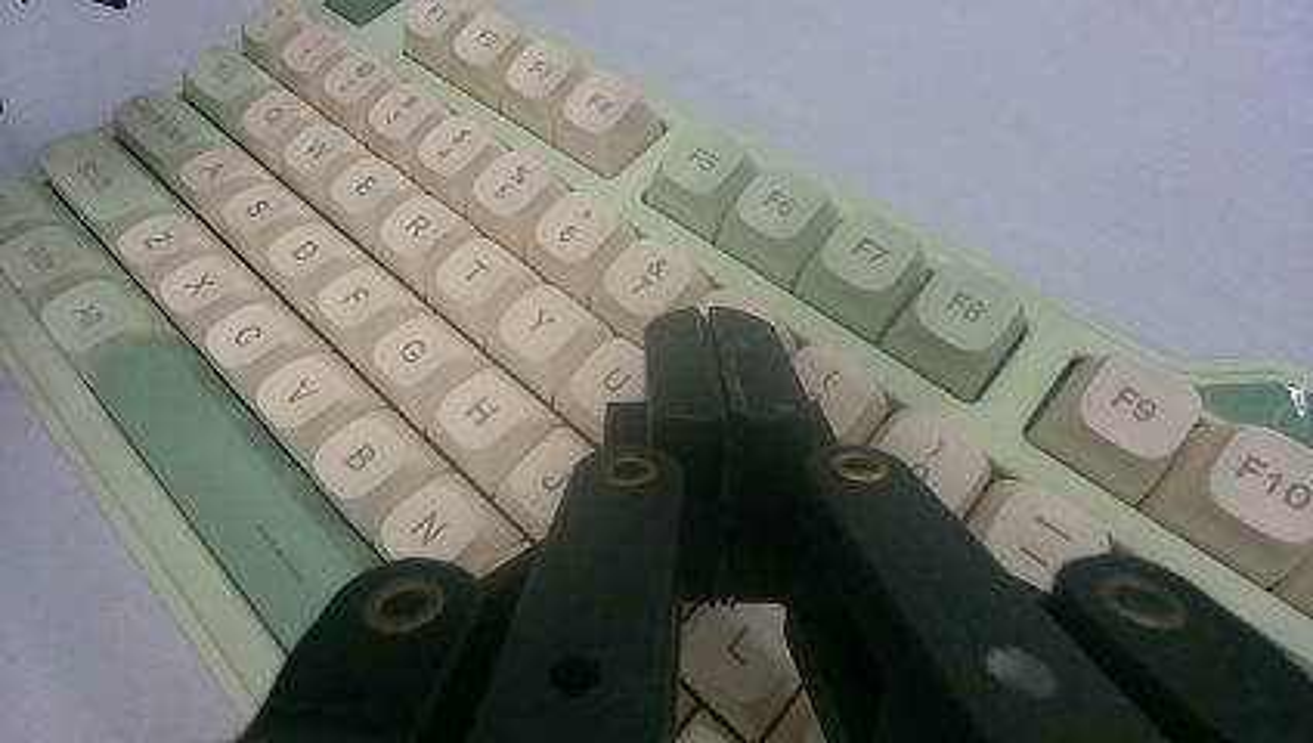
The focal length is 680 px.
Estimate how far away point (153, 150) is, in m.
0.16
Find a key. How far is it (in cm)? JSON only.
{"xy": [1227, 499], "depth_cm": 9.4}
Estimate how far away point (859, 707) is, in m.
0.06
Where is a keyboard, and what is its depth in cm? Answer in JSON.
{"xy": [354, 255], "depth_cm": 13.7}
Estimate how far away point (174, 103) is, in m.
0.17
